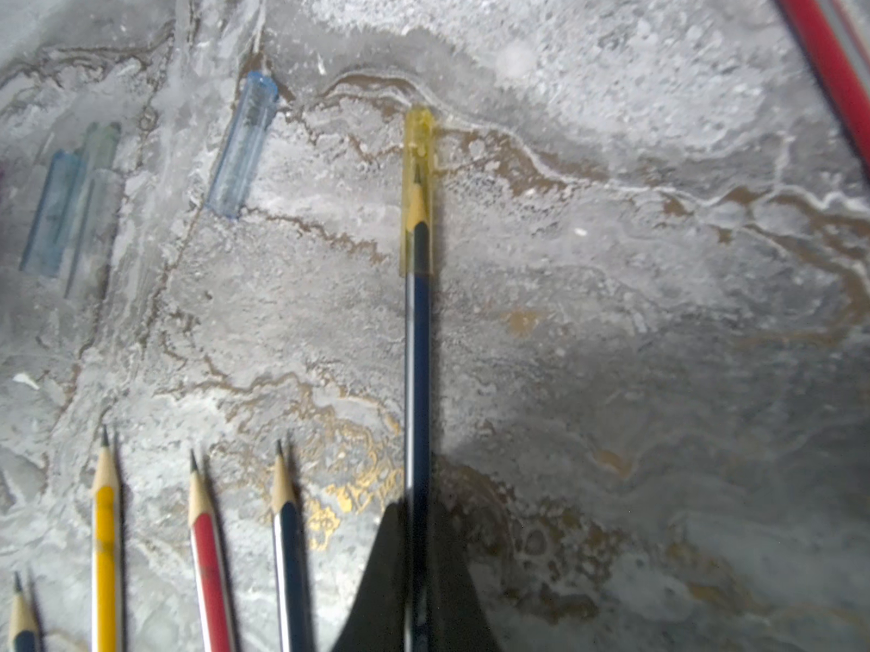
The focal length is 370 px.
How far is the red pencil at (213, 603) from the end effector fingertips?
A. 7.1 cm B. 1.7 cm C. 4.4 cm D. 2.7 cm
A. 7.1 cm
